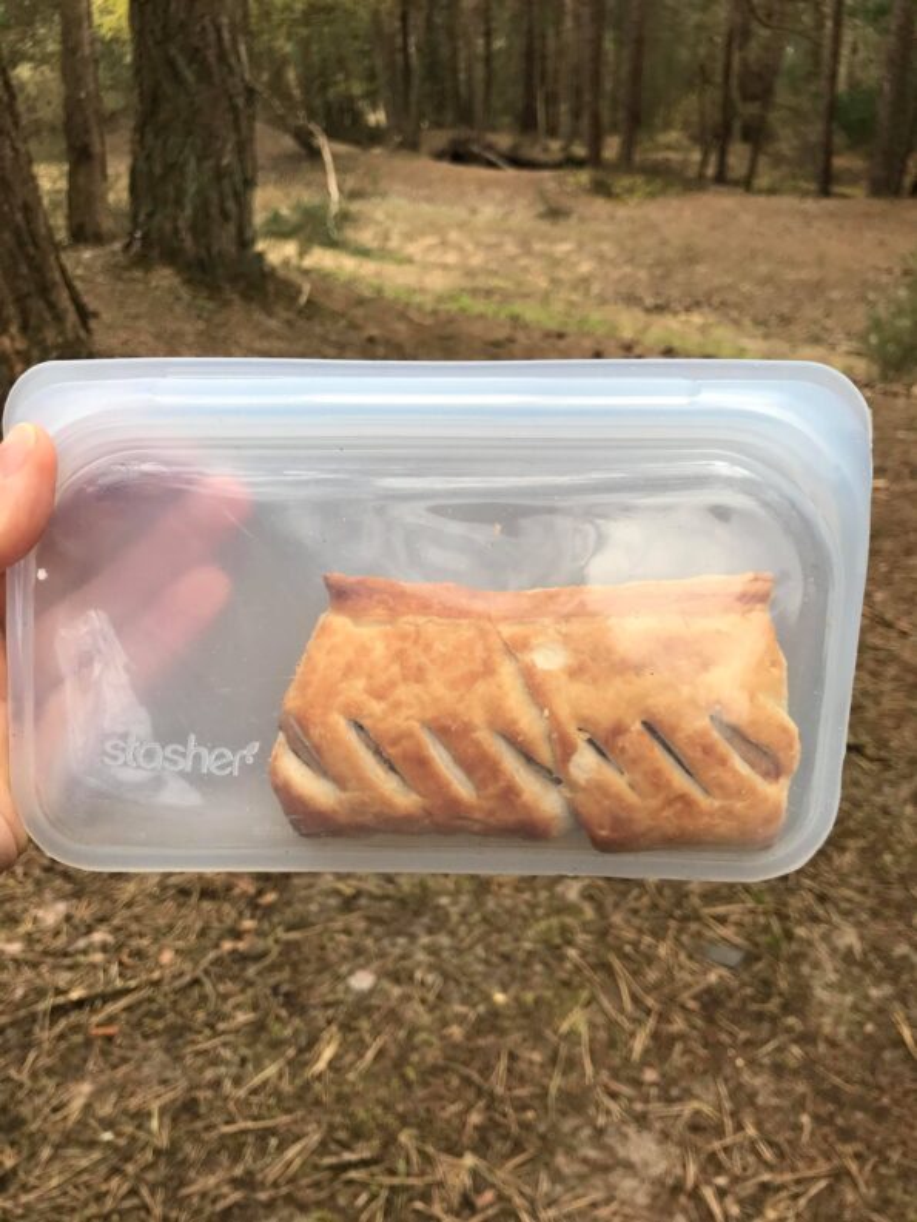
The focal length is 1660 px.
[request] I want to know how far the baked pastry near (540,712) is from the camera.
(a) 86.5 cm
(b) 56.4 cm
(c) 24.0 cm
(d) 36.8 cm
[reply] d
